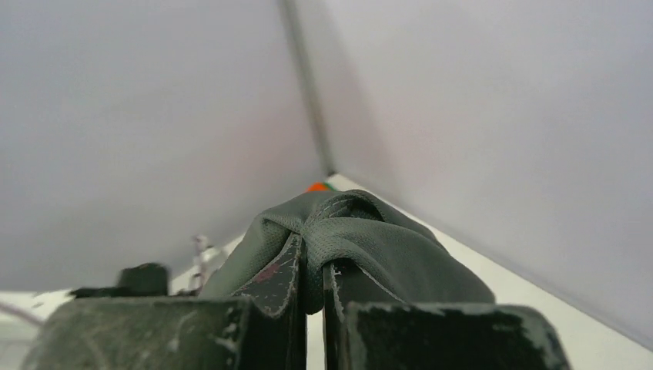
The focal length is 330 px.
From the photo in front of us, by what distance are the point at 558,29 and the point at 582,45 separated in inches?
1.43

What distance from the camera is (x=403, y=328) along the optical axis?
3.3cm

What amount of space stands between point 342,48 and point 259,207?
540 mm

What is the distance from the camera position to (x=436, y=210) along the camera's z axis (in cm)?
82.9

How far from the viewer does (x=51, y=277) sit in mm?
781

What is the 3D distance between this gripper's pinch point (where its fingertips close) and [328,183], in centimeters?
95.6

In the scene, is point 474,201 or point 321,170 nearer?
point 474,201

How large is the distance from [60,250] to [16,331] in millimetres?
376

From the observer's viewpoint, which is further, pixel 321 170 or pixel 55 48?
pixel 321 170

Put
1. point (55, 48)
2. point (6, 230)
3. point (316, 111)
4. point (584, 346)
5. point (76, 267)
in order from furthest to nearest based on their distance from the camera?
point (316, 111), point (76, 267), point (6, 230), point (55, 48), point (584, 346)

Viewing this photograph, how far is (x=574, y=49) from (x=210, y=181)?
2.739 feet

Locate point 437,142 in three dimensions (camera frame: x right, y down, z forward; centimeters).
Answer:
(23.6, -9.5, 71.4)

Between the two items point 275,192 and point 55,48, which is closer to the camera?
point 55,48

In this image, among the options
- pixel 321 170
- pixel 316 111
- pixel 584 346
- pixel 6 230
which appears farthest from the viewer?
pixel 321 170

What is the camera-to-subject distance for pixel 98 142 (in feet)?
2.395

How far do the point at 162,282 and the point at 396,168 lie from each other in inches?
23.88

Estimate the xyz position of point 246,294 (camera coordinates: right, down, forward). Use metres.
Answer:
(-0.019, 0.025, 0.077)

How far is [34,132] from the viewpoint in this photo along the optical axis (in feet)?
2.155

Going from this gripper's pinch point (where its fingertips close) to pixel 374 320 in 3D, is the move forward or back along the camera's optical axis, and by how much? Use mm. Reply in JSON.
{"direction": "back", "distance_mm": 116}

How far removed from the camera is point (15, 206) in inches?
27.03

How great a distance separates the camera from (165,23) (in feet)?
2.347

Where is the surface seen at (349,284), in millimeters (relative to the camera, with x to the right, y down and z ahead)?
(6, 24, 84)

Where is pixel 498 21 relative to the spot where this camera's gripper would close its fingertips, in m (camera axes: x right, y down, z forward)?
(0.258, -0.266, 0.338)

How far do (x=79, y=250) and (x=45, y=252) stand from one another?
0.063 m

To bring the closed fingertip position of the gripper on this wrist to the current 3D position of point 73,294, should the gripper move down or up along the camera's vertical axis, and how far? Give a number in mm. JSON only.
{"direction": "down", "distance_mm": 142}

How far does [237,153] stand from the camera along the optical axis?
0.945 metres

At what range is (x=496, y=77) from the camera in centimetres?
53.6
